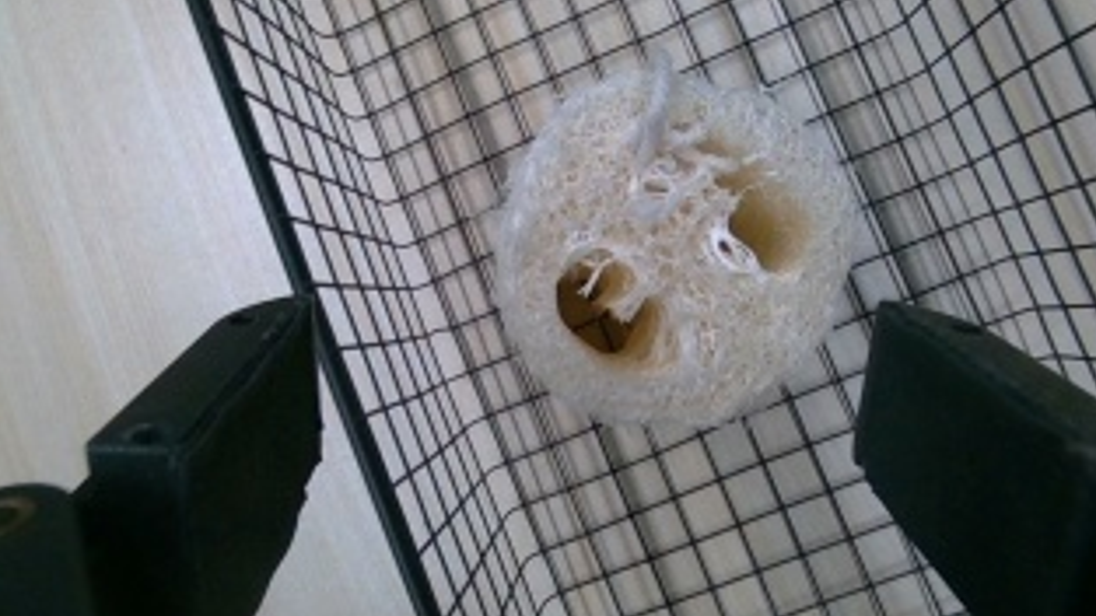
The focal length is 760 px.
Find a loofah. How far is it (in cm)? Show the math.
Position in the image: (677, 271)
Endpoints: (613, 422), (724, 90)
Span in pixels = sqrt((724 - 613)**2 + (422 - 90)**2) = 350 px
Real span ~ 5.9 cm
Depth = focal length * real span / span in pixels = 760 * 5.9 / 350 = 12.8 cm
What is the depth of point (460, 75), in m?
0.216
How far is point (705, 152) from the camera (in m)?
0.128
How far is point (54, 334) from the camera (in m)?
0.232
